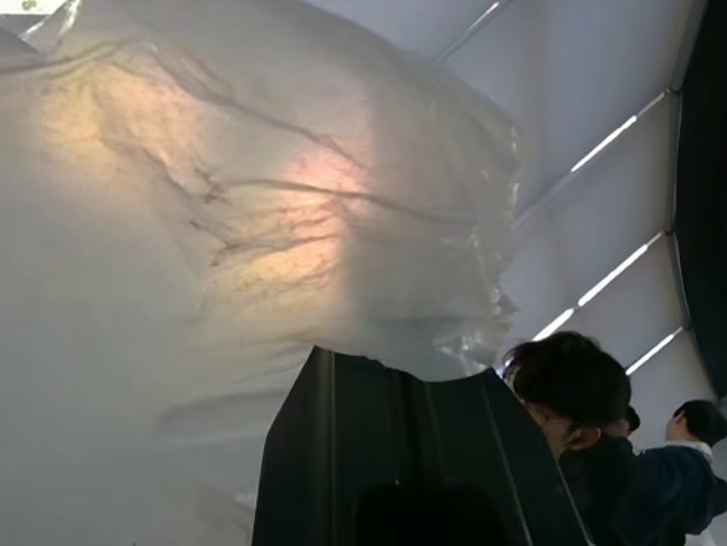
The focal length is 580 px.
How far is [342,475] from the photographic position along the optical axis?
62 mm

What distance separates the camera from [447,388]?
0.073 m

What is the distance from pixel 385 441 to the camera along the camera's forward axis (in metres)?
0.066

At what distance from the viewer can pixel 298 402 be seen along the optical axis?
0.240 feet

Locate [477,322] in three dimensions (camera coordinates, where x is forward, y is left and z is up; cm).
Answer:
(8.1, -1.6, -0.7)

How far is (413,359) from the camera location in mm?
75

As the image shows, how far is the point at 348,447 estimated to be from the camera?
0.212ft

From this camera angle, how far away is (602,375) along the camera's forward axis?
0.990 m

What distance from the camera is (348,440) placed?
0.065 meters

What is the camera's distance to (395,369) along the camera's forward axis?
0.260 ft
